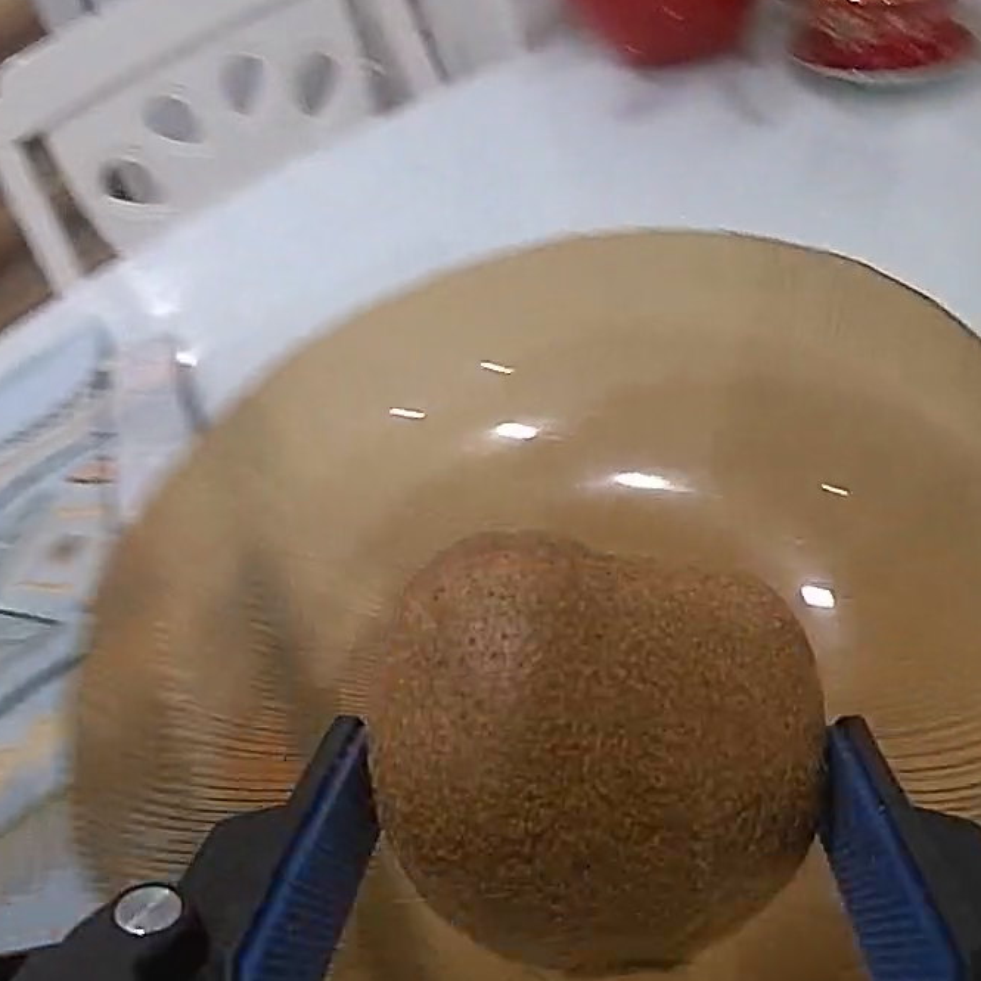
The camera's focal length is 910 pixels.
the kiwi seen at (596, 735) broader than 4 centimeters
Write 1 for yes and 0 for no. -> 1
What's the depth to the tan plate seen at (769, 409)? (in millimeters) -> It's about 291 millimeters away.
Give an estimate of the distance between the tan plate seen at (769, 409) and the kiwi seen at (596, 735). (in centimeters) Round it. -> The distance is about 21 centimeters.
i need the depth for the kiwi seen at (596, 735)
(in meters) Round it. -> The depth is 0.10 meters.
